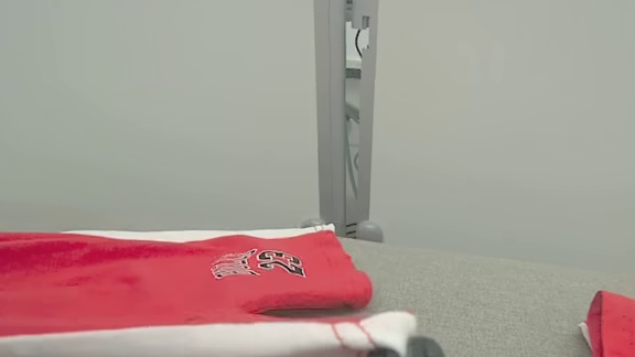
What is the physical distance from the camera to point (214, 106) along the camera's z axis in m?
0.783

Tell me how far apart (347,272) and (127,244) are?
142 millimetres

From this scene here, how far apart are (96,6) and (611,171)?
0.675 m

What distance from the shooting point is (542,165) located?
0.684 metres

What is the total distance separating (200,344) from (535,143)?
650 millimetres

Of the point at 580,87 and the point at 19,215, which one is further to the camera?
the point at 580,87

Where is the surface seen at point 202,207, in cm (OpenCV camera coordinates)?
(-16.7, 4.6, 84.0)

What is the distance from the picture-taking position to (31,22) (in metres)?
0.816

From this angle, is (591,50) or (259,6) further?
(259,6)

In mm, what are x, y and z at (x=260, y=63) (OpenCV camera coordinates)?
(-68, -137, 747)

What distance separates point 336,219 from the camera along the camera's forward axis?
2.605 feet

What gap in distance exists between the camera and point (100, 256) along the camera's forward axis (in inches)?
14.12

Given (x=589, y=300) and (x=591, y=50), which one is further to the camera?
(x=591, y=50)

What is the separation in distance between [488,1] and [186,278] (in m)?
0.490

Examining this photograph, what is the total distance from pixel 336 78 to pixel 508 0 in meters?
0.221

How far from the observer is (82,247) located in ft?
1.166

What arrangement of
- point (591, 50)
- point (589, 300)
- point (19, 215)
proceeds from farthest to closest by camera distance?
point (591, 50) > point (19, 215) > point (589, 300)

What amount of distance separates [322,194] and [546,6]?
1.184ft

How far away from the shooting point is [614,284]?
38.6 centimetres

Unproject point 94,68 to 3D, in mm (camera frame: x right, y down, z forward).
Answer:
(-290, -136, 814)

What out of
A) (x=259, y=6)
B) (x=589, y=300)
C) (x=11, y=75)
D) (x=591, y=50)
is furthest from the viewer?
(x=11, y=75)

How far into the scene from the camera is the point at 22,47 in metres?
0.832

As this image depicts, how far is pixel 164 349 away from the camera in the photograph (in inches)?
4.12
